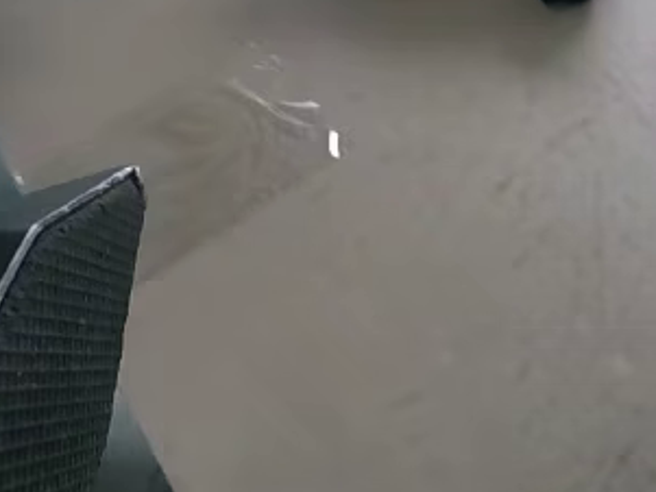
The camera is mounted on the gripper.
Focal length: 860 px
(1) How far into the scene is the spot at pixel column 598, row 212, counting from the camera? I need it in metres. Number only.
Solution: 0.183
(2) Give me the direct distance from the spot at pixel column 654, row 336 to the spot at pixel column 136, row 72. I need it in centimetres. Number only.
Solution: 16.1
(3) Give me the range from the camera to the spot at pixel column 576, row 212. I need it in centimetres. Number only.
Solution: 18.4
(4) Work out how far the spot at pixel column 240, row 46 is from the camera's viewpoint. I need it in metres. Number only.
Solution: 0.249
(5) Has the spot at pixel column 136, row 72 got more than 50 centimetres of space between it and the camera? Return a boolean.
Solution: False
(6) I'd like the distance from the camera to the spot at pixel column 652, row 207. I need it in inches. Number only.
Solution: 7.1
